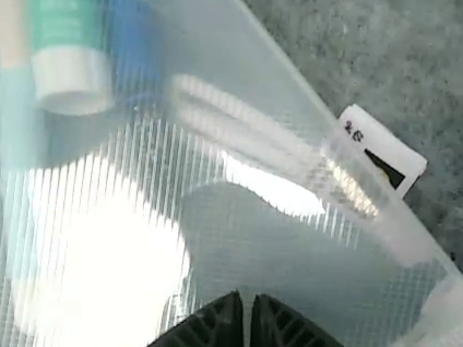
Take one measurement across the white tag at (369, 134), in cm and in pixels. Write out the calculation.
True span ≈ 3.3 cm
Endpoints: (344, 109), (415, 180)
Span in pixels = √((415 - 344)² + (180 - 109)²) = 100 px
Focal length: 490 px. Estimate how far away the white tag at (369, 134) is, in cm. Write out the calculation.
Distance = focal length × true span / span in pixels = 490 × 3.3 / 100 = 16.2 cm
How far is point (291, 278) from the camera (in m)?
0.15
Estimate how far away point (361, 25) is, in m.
0.17
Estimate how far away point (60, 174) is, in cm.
14.7
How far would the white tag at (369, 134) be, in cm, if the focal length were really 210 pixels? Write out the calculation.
Distance = focal length × true span / span in pixels = 210 × 3.3 / 100 = 6.9 cm
